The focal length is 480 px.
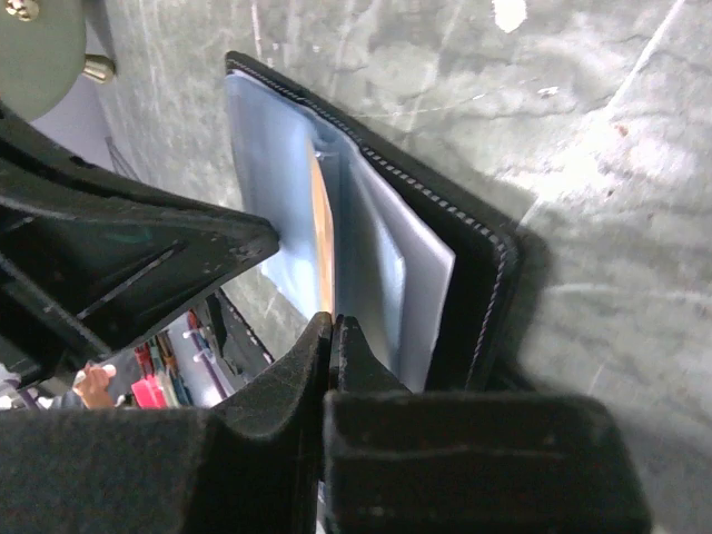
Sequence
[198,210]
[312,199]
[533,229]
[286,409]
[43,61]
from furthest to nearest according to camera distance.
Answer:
[43,61], [198,210], [312,199], [533,229], [286,409]

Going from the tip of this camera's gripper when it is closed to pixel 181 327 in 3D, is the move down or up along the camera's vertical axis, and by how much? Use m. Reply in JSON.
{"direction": "down", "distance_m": 0.060}

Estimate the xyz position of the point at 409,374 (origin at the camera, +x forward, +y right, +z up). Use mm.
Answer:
(147, 16, -33)

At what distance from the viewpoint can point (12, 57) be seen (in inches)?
14.84

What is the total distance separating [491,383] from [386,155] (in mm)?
70

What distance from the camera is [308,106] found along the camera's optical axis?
15.9 centimetres

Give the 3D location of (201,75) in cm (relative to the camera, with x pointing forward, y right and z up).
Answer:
(25.2, -8.1, 10.1)

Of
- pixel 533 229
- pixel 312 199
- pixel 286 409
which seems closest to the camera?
pixel 286 409

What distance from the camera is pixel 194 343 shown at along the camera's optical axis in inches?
22.30

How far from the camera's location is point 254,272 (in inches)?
11.59

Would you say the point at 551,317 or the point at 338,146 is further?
the point at 338,146

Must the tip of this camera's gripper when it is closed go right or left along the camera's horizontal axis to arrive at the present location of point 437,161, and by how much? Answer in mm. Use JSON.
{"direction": "right", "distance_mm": 26}

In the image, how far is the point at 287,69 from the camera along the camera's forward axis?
17.2cm

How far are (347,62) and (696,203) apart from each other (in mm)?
99

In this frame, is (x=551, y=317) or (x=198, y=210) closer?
(x=551, y=317)

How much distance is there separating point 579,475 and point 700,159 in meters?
0.064

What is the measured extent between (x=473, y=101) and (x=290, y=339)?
202 millimetres

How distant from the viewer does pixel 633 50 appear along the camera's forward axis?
0.249ft

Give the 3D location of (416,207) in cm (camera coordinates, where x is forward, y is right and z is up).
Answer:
(12.1, 1.5, 1.5)

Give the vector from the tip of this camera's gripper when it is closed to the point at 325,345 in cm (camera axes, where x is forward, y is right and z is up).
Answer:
(-3.2, -0.2, -0.1)

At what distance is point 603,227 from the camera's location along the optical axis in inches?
3.57

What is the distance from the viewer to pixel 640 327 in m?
0.092

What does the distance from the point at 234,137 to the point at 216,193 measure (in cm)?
9.7

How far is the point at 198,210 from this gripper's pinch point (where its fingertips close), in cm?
8.2

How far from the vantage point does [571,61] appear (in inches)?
3.34

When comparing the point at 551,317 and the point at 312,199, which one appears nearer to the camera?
the point at 551,317
